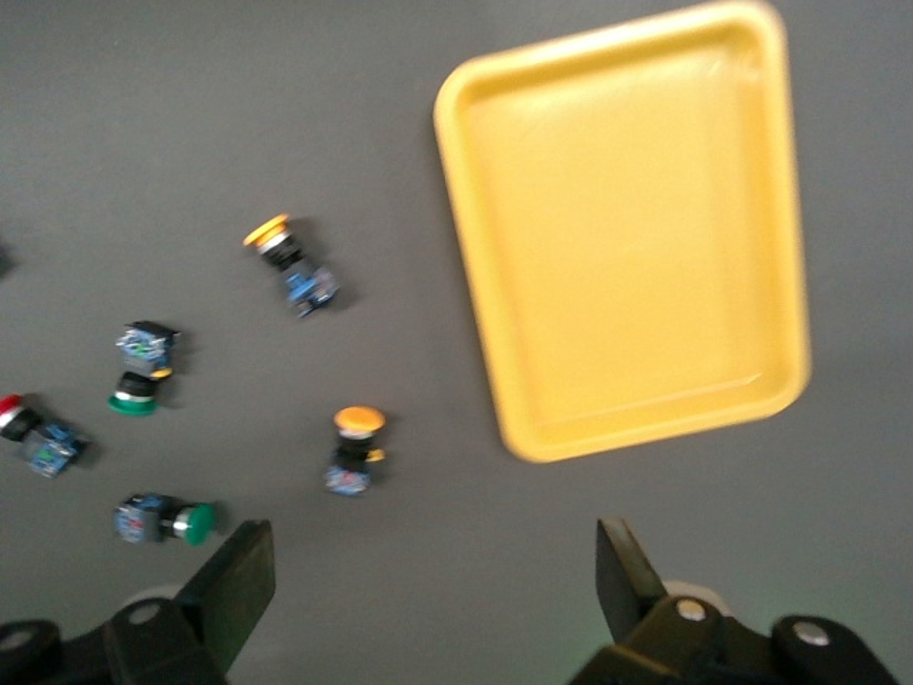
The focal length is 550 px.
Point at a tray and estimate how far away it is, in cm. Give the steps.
Location: (619, 167)
Opposite edges: (598, 30), (683, 432)
Span in the image = √((683 − 598)² + (432 − 30)²) = 411 px
Physical span ≈ 33.4 cm
Depth = focal length × physical span ÷ span in the image = 550 × 33.4 ÷ 411 = 44.7 cm
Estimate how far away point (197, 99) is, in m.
0.445
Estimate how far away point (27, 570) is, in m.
0.557
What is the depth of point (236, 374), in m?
0.504
